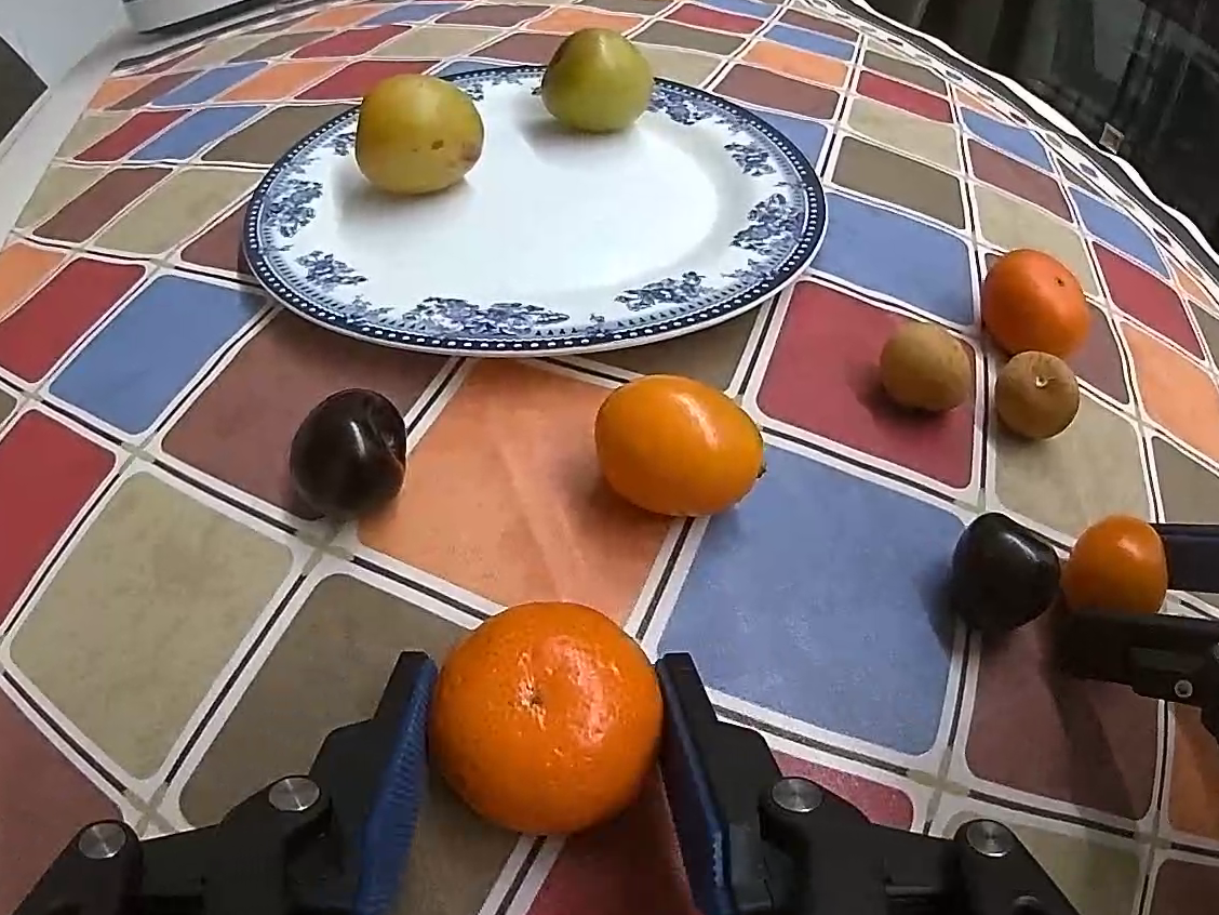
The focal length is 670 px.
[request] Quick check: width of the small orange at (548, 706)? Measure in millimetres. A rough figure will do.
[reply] That'd be about 36 millimeters.
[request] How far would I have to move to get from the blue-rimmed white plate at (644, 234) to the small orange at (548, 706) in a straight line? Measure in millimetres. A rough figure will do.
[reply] That's roughly 175 millimeters.
